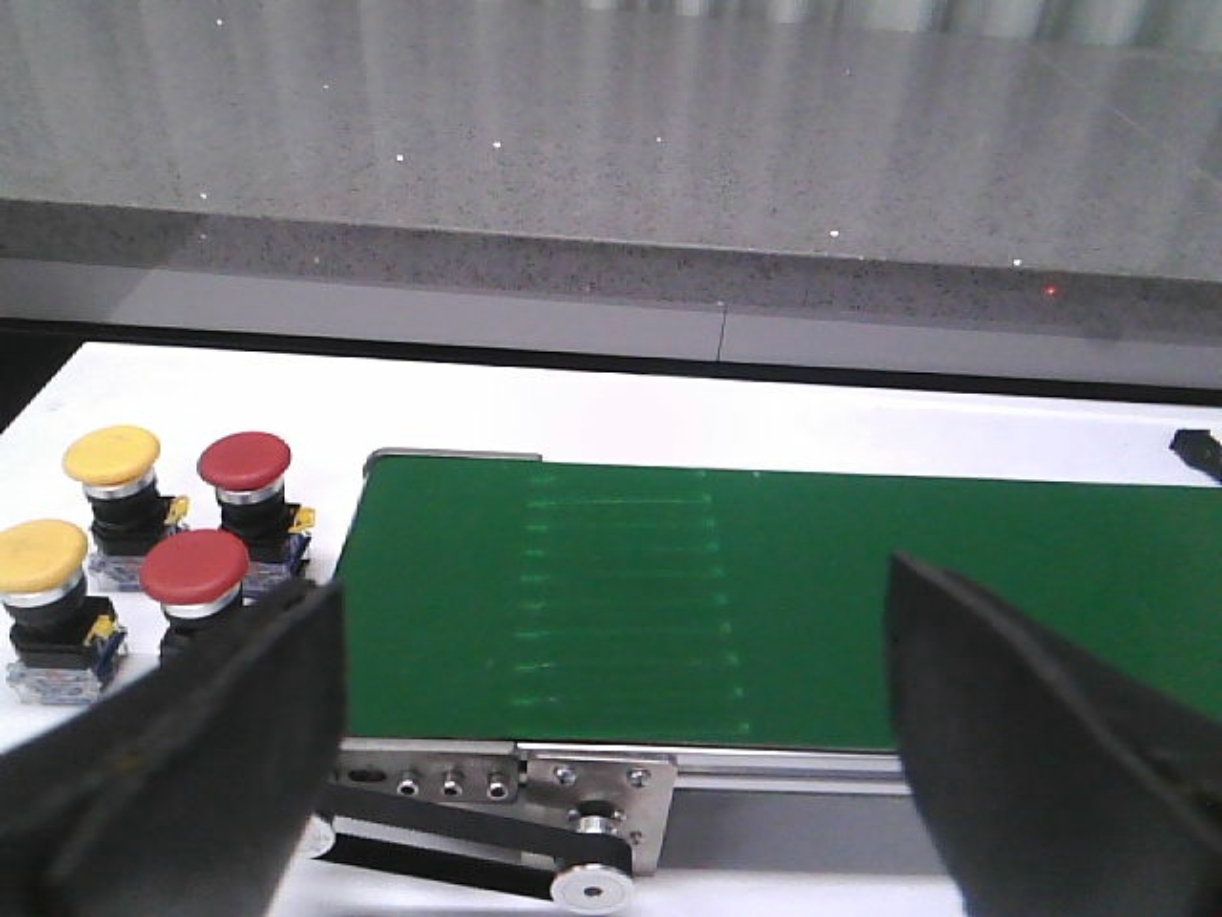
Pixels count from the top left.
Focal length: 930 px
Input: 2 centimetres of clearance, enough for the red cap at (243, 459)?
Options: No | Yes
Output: No
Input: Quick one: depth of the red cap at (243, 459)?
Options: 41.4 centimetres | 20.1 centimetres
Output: 41.4 centimetres
